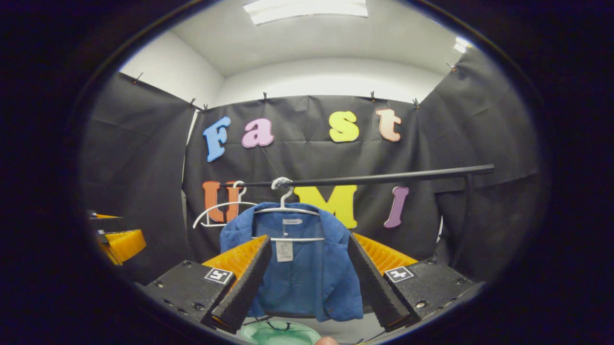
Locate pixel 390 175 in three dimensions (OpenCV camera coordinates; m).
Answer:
(0.147, -0.002, 0.249)

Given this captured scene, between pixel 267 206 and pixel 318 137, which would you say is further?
pixel 318 137

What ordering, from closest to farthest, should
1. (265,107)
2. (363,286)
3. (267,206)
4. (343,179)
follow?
(363,286), (343,179), (267,206), (265,107)

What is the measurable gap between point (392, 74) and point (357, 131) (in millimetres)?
1550

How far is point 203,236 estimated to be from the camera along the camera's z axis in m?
0.73

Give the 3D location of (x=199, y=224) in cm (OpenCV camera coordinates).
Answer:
(-68.2, 34.8, 74.0)

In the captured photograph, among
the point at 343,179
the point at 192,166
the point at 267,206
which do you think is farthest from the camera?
the point at 192,166

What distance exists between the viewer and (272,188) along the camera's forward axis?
1.319 ft

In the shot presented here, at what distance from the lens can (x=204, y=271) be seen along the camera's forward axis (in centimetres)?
6.3

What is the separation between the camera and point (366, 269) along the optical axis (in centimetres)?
9.3

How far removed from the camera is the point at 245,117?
95.3 cm

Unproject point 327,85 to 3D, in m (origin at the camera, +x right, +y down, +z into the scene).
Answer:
(0.223, -1.184, 1.486)

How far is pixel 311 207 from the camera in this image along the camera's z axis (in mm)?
394

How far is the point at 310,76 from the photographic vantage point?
1.55 meters

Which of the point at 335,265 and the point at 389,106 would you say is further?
the point at 389,106

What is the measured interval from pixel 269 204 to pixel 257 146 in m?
0.62

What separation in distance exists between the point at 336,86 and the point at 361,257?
6.104 feet

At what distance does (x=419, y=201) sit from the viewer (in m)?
0.80

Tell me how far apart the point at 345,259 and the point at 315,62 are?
240.3 cm

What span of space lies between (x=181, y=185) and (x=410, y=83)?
2.65 meters

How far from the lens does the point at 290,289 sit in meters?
0.37

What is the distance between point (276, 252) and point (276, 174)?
21.39 inches
